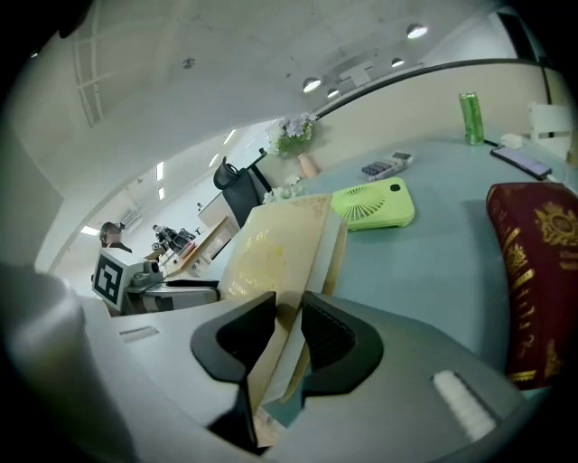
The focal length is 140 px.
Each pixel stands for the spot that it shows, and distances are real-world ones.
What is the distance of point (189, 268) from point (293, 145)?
1226mm

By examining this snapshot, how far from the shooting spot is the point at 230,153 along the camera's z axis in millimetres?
5344

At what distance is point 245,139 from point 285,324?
6.332 metres

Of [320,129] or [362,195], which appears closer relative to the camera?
[362,195]

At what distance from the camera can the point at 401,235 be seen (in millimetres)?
173

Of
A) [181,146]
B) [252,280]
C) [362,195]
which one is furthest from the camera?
[181,146]

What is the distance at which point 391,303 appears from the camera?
0.392ft

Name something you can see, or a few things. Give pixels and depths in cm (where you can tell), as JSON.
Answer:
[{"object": "pale page block", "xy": [281, 244], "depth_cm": 12.8}, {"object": "green drink can", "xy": [470, 118]}]

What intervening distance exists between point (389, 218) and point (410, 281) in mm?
99

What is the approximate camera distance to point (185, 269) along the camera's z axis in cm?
95.6

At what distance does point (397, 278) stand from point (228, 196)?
1182mm

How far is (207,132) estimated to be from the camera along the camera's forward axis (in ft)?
6.940

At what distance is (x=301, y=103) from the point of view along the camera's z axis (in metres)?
4.375

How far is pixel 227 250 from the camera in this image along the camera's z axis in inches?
22.20

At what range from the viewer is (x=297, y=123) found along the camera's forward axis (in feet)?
1.687

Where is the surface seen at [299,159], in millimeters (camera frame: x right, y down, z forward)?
(46, -343, 660)

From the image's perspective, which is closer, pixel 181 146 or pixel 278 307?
pixel 278 307

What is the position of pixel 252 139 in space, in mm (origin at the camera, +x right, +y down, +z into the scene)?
(-1537, -3476, 4830)
